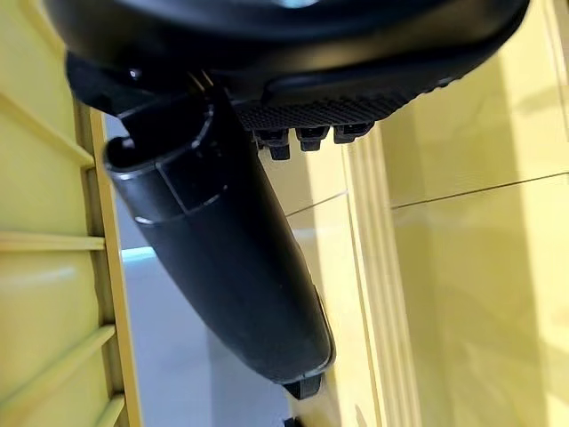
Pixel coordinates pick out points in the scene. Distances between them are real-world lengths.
1. Checking: how far is the point at (512, 134) from the point at (389, 56)? A rough figure will do. Spell it out.
Five hundred ninety-eight millimetres
2. Please tell me the depth of the point at (512, 134) as seen from the camera. A rough figure will do. Spell it out.
Four hundred eighty-one millimetres
3. checking depth order, the point at (389, 56) or the point at (549, 358) nearer the camera?
The point at (389, 56)
4. Looking at this photo, what's the depth of the point at (222, 241)? A rough figure will do. Spell it out.
Sixty-four millimetres
5. For this image, is the camera closer to the point at (534, 378) or not, when compared with the point at (317, 121)? Return a boolean.
False
6. Does the point at (480, 130) fall at a range of less than 410 millimetres from the camera? Return a boolean.
False
7. How far is the point at (317, 121) to the point at (534, 378)? A rough figure will do. Spell it out.
Six hundred eighty-six millimetres
8. Distance of the point at (480, 130) relative to the point at (222, 241)? A rough figure will do. Spell it out.
Six hundred forty-seven millimetres
